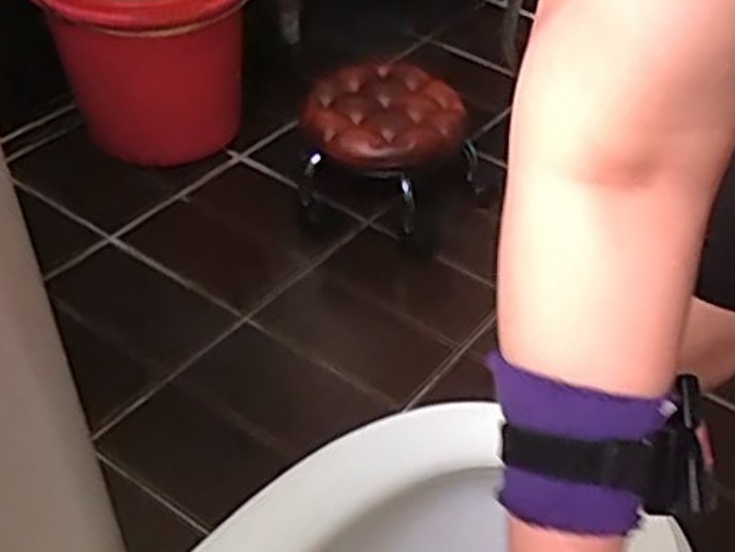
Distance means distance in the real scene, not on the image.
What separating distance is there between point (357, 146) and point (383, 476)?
2.506 feet

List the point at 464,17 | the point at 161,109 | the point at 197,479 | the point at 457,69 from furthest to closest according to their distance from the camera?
the point at 464,17
the point at 457,69
the point at 161,109
the point at 197,479

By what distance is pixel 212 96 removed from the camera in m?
1.52

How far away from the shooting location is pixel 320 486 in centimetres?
64.1

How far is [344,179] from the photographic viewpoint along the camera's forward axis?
146.2 cm

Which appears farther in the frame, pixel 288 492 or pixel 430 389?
pixel 430 389

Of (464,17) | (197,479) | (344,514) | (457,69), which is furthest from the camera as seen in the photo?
(464,17)

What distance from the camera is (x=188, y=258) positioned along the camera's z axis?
148.0 centimetres

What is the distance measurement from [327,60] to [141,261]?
68.4cm

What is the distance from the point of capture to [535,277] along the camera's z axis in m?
0.36

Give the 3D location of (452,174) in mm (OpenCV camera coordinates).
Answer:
(150, -179, 1541)

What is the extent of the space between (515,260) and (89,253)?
3.873ft

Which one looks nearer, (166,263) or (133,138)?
(166,263)

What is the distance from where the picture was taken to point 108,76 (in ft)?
5.07

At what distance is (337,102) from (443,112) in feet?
0.56

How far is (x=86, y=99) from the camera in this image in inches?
64.93

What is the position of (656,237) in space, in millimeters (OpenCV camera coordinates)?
(121, -16, 356)

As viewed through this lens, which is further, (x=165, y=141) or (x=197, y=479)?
(x=165, y=141)

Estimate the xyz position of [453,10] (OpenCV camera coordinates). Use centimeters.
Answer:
(19.6, -59.5, 198.6)

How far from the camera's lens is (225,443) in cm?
122.1

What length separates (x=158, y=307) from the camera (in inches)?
55.99

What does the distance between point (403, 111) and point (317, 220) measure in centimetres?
22.3

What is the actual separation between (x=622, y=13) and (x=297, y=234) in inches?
49.25
